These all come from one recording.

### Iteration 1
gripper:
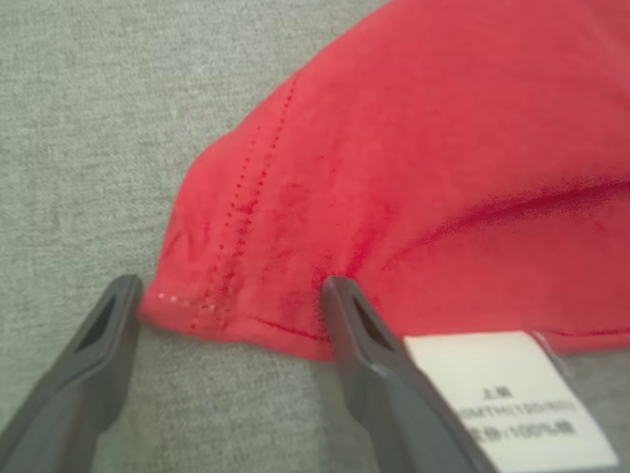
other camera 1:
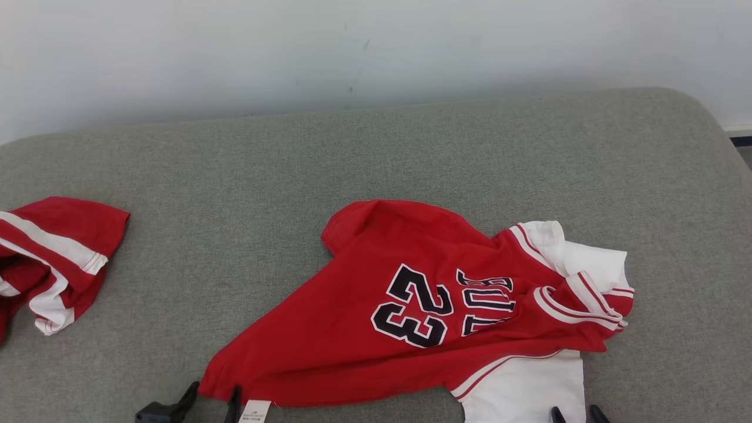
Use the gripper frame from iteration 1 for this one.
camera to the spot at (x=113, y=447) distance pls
About 7.9 cm

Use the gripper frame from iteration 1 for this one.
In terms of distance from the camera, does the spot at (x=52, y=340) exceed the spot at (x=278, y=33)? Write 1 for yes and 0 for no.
0


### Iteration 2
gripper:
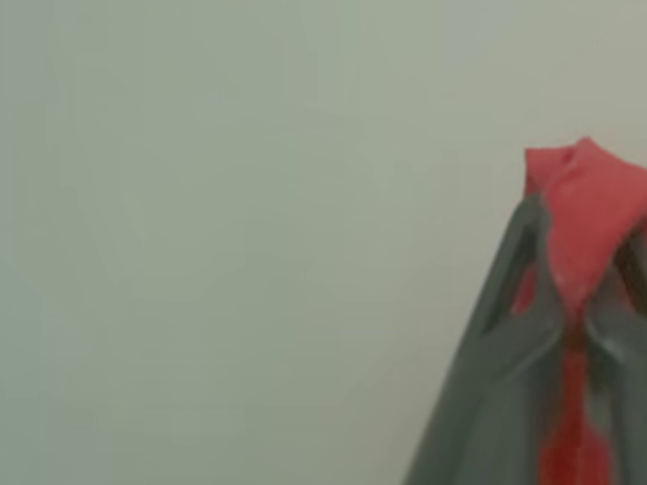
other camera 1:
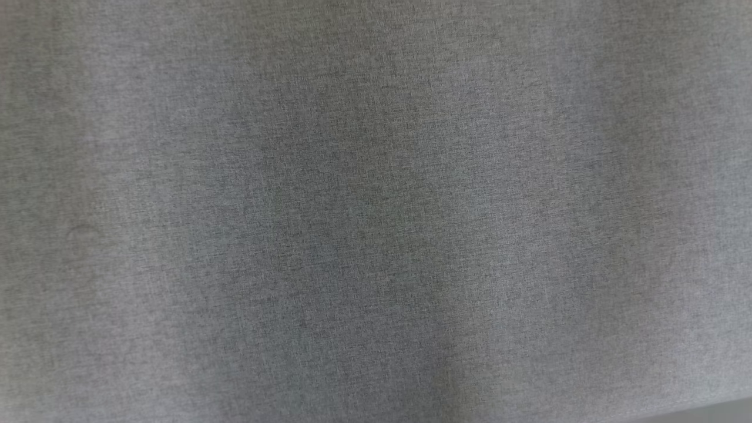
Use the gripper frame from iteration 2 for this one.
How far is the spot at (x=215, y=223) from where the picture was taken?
About 23.2 cm

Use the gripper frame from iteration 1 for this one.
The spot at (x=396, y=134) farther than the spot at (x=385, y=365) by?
About 3.9 cm

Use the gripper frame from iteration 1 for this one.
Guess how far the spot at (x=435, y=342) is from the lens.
About 10.8 cm

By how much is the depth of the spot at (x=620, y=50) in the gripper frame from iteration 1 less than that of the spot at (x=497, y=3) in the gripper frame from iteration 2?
6.4 cm

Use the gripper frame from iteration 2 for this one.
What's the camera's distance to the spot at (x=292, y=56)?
About 21.8 cm

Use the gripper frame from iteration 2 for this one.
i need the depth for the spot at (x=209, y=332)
About 24.3 cm

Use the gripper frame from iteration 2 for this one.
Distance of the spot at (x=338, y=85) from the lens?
About 22.1 cm

